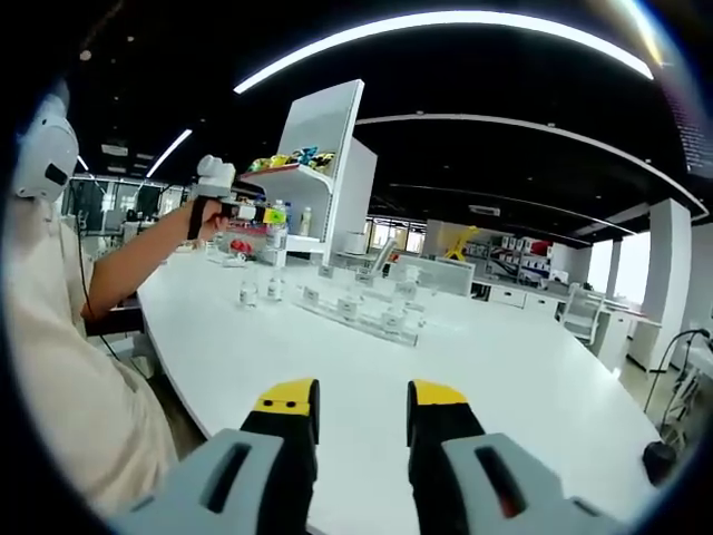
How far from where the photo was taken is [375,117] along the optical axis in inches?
112.84

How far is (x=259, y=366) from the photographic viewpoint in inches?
11.48

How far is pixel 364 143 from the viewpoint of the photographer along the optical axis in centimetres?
386.1

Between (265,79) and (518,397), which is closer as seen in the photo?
(518,397)

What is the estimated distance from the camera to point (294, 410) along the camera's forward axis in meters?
0.076

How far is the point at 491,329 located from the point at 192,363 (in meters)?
0.769

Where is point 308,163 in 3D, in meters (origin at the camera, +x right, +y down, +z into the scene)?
(-0.328, -0.591, 1.213)

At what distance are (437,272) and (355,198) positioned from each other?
2593mm

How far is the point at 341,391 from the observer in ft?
0.915

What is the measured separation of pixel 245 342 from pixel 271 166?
126.8 centimetres

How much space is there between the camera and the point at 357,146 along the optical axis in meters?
3.385

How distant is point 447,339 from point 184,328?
22.49 inches

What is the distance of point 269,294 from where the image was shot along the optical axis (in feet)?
1.934

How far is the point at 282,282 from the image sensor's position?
0.608 meters

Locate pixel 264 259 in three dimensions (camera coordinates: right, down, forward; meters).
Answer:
(-0.523, -0.046, 1.138)

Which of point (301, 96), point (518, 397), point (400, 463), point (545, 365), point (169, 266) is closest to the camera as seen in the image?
point (400, 463)

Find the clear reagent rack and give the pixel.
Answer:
[362, 313]

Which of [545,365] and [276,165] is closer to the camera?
[545,365]
